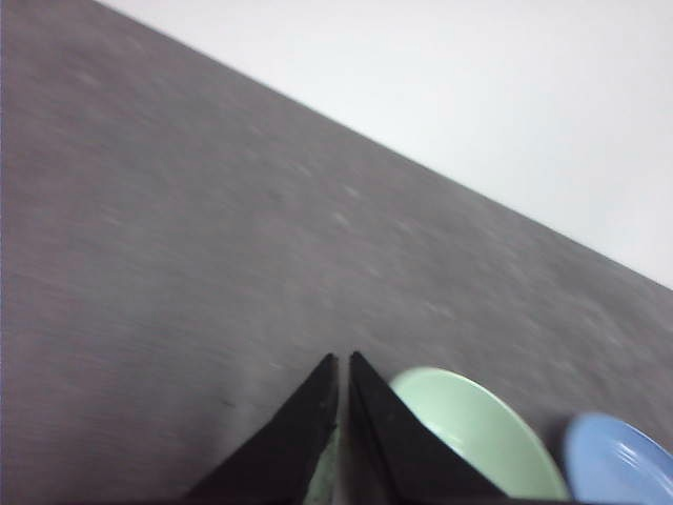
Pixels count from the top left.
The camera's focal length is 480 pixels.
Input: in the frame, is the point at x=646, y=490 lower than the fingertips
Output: Yes.
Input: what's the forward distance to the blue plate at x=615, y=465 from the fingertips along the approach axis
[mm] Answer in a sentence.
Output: Along where the gripper points, the separation between its tips and the blue plate at x=615, y=465 is 236 mm.
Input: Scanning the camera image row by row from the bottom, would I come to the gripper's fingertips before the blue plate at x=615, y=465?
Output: No.
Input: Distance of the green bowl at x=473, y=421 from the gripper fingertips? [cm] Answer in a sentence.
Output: The green bowl at x=473, y=421 sits 24.2 cm from the gripper's fingertips.
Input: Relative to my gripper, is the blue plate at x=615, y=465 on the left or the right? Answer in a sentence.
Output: Relative to the gripper, the blue plate at x=615, y=465 is on the right.
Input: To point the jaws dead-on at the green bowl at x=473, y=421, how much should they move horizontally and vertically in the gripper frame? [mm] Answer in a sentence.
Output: To center the green bowl at x=473, y=421 on the tool axis, the gripper moves 88 mm to the right and 154 mm down.
